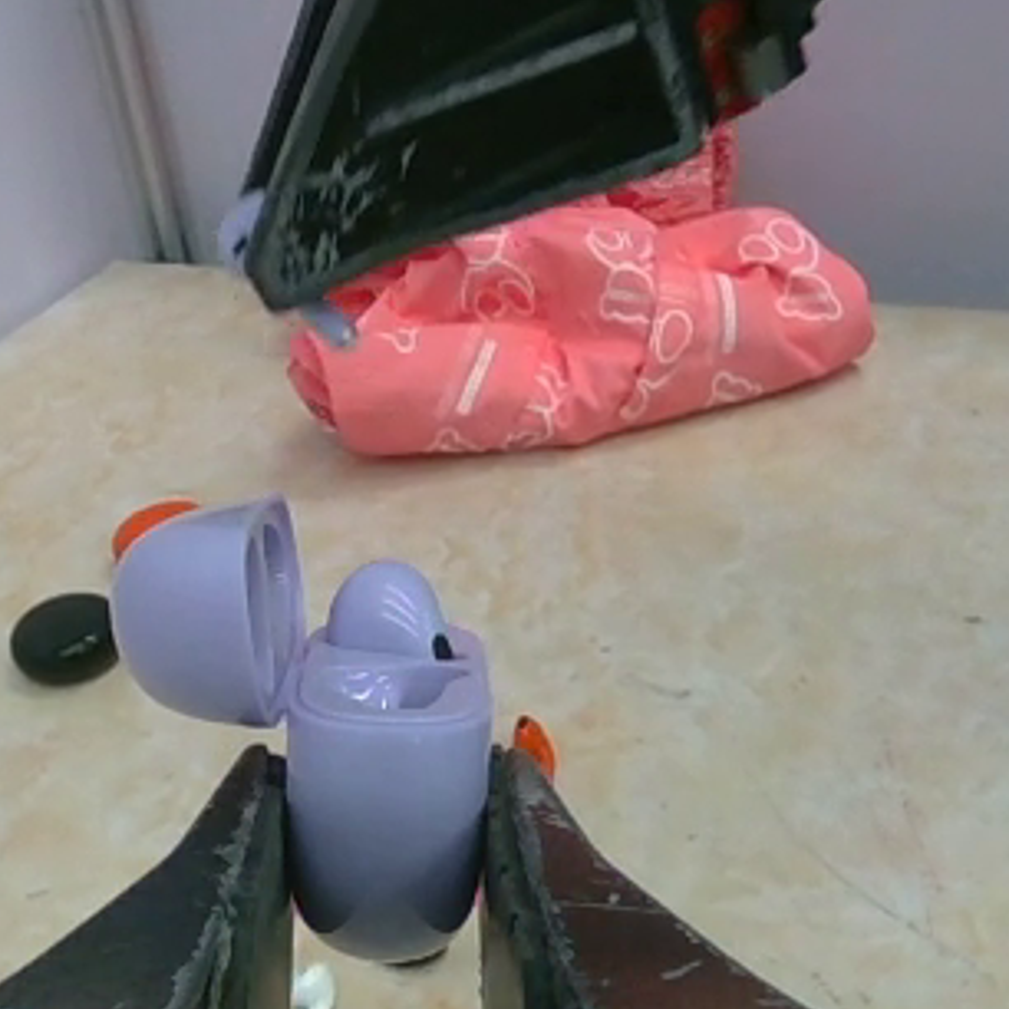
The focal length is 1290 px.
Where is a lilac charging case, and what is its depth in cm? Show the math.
Pixel: (387, 713)
Edges: (204, 513), (473, 896)
Size in the image = √((473 - 204)² + (896 - 513)²) = 468 px
Real size ≈ 4.6 cm
Depth = focal length × real size / size in the image = 1290 × 4.6 / 468 = 12.7 cm
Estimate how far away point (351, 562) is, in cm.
58.7
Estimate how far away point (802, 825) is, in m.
0.425
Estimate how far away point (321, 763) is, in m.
0.120
